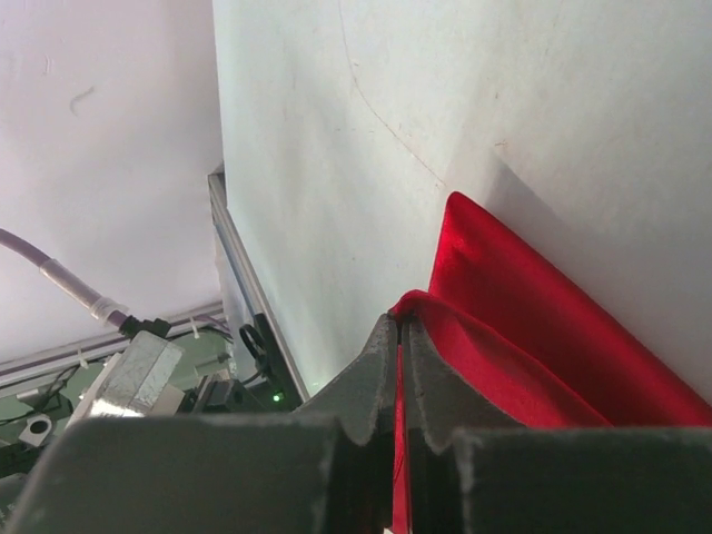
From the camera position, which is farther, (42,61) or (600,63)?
(42,61)

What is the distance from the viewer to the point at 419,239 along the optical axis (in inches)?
7.46

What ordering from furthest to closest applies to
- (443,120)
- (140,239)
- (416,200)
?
(140,239) > (416,200) > (443,120)

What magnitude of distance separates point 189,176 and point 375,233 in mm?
460

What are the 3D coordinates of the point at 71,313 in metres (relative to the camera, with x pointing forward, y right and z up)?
(0.718, -0.399, -0.065)

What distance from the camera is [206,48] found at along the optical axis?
1.653 feet

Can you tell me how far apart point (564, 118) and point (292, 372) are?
1.299ft

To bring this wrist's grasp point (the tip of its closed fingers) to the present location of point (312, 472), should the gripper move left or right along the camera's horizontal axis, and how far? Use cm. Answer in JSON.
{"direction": "left", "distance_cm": 1.7}

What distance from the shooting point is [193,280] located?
2.536 ft

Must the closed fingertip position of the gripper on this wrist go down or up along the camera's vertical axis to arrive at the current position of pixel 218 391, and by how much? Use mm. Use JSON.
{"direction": "down", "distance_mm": 56}

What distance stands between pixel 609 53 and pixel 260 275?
16.94 inches

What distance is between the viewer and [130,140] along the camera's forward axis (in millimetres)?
554

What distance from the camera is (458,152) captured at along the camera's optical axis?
0.154 metres

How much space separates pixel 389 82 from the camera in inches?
7.17

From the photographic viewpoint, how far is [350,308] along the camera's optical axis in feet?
0.925

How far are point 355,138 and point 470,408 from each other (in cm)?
16.7

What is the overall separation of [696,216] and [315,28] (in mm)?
197

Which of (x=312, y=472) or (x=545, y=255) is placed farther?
(x=545, y=255)

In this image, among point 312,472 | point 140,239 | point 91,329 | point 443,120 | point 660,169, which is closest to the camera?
point 312,472

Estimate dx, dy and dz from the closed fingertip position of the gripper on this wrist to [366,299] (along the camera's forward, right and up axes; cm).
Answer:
(10.8, -0.8, 0.0)

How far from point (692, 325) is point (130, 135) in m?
0.575

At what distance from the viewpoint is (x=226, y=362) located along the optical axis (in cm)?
88.5

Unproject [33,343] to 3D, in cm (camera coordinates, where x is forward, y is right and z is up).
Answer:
(73.2, -45.8, -10.9)

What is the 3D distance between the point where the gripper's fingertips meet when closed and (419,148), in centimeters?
6.6

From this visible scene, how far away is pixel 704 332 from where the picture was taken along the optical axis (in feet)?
0.302

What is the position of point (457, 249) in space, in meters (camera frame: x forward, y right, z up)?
(0.149, 0.032, 0.005)

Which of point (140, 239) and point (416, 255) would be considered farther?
point (140, 239)
